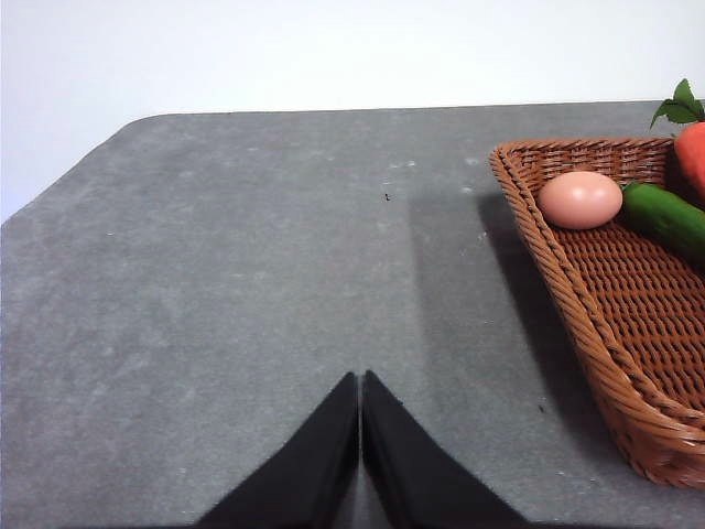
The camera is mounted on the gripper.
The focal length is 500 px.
Q: Give the depth of the point at column 50, row 475 relative to the camera.
(A) 1.015 m (B) 0.488 m (C) 2.110 m (D) 0.235 m
A: D
Q: What's the camera's distance to the point at column 216, row 490?
(A) 0.114 m (B) 0.226 m
A: B
Q: Going by depth from the camera, is the point at column 71, row 35 the nearer one relative to the point at column 579, row 357?
(A) No (B) Yes
A: A
Q: If you measured from the camera, would the point at column 34, row 391 or the point at column 183, row 305 be closer?
(A) the point at column 183, row 305 (B) the point at column 34, row 391
A: B
Q: how far apart the point at column 183, row 305 and the point at column 579, row 357
(A) 0.117 m (B) 0.026 m (C) 0.055 m (D) 0.246 m
A: D
Q: The point at column 353, row 158 — depth?
(A) 1.093 m (B) 0.554 m
A: B
